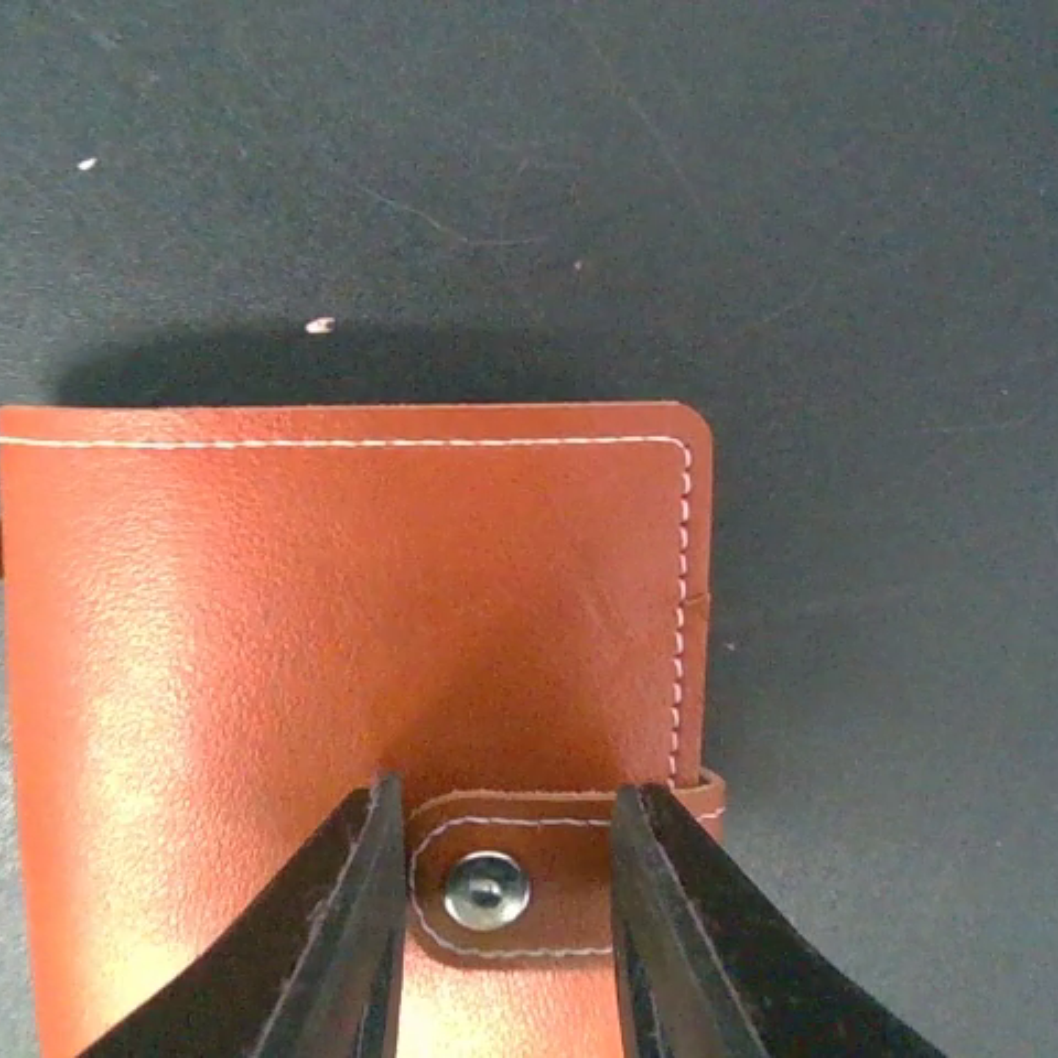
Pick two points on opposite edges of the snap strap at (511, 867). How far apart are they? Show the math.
Physical size: about 1.9 cm
Edges: (511, 792), (511, 962)
Size in the image = 962 - 792 = 170 px
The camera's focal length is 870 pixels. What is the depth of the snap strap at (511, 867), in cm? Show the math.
Distance = focal length * physical size / size in the image = 870 * 1.9 / 170 = 9.7 cm
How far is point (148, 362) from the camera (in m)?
0.10
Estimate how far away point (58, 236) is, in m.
0.10
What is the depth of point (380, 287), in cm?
10.4
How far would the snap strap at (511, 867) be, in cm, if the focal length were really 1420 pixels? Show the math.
Distance = focal length * physical size / size in the image = 1420 * 1.9 / 170 = 15.9 cm
